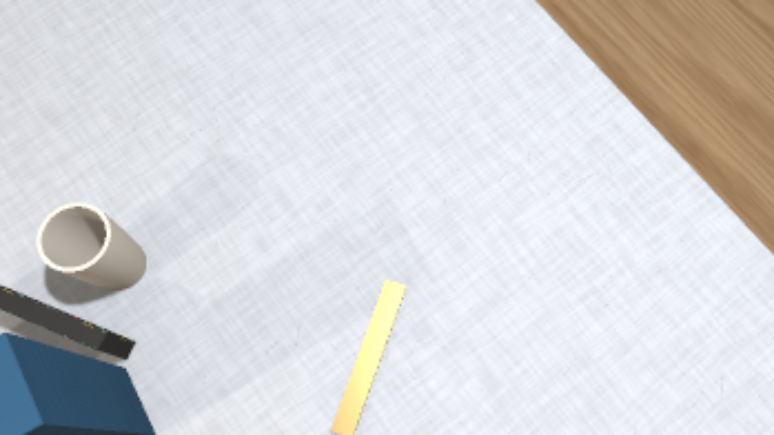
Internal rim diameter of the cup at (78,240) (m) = 0.04
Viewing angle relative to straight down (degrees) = 19
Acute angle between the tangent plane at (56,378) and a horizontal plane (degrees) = 90
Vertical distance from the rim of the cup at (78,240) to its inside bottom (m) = 0.07
